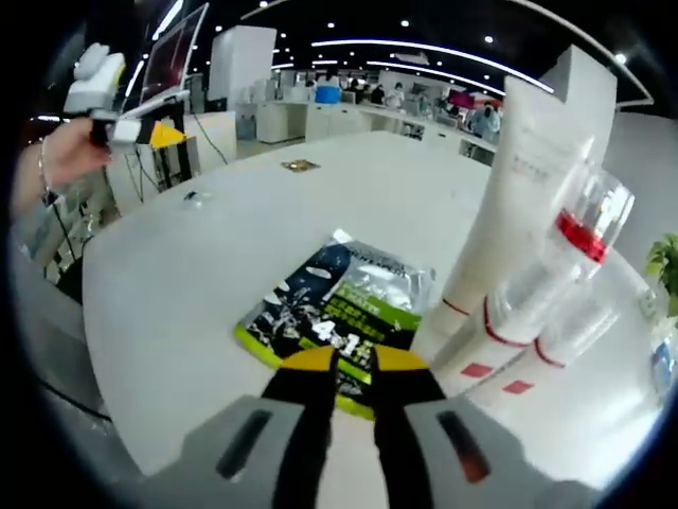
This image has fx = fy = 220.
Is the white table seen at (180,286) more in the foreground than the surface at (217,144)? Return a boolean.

true

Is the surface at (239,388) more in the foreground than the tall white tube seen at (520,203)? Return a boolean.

false

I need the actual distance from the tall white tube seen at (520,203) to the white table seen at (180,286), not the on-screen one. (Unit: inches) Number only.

10.6

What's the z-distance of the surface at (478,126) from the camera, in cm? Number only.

269.4

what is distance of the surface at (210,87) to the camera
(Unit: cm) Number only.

285.9

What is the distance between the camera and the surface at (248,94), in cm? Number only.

293.9

